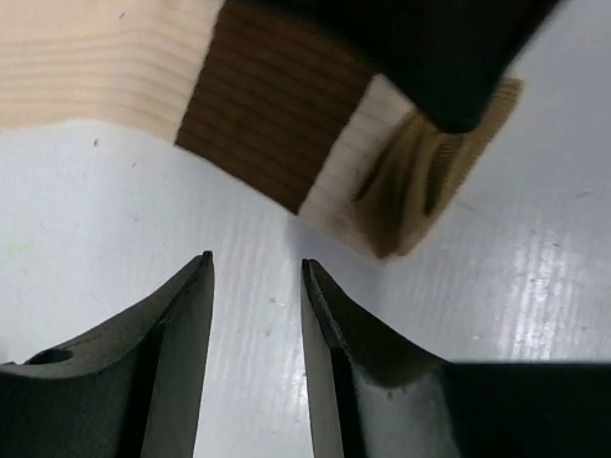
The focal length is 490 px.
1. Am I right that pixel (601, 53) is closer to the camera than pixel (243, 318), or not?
yes
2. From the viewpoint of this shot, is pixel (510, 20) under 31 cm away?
yes
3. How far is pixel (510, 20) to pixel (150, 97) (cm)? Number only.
14.9
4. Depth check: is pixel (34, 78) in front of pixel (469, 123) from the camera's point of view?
no
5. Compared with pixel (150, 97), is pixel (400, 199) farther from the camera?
no
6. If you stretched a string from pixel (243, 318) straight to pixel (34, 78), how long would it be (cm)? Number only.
15.4
